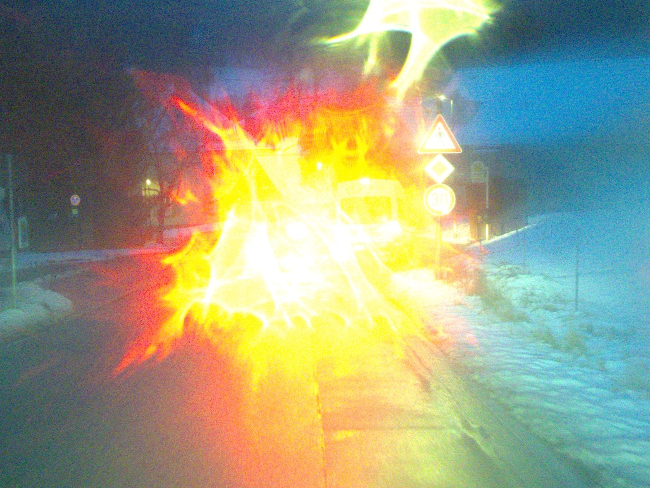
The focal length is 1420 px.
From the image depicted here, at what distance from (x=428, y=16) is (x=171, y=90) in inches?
1366

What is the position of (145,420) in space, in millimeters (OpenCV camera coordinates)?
(-1342, 1315, 10602)

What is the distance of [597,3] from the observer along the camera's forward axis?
8.24 m

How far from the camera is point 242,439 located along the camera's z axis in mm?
9846

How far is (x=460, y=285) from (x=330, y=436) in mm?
17029

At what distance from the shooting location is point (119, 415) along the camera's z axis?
1110 centimetres

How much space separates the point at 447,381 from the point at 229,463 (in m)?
18.5

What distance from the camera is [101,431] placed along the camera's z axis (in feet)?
34.1

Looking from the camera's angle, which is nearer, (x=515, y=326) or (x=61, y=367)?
(x=61, y=367)

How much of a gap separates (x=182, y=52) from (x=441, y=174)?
3378 cm

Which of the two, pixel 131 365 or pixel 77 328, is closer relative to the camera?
pixel 131 365

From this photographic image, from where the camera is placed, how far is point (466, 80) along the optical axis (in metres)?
26.7

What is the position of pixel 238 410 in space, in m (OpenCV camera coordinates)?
(-0.69, 1.31, 11.23)

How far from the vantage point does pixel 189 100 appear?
60.4 m

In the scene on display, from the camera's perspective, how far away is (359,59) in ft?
87.8

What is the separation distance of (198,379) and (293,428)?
10.4ft

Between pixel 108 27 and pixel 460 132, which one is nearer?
pixel 460 132

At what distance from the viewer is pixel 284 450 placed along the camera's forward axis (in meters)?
9.38

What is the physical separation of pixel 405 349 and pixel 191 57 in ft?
112

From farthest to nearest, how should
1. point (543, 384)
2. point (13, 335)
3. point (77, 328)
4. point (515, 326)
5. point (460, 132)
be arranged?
point (460, 132), point (77, 328), point (13, 335), point (515, 326), point (543, 384)

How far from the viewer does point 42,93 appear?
103 feet

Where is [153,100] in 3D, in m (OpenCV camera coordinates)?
(-7.59, -6.32, 62.75)

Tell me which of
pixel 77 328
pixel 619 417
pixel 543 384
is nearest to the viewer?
pixel 619 417
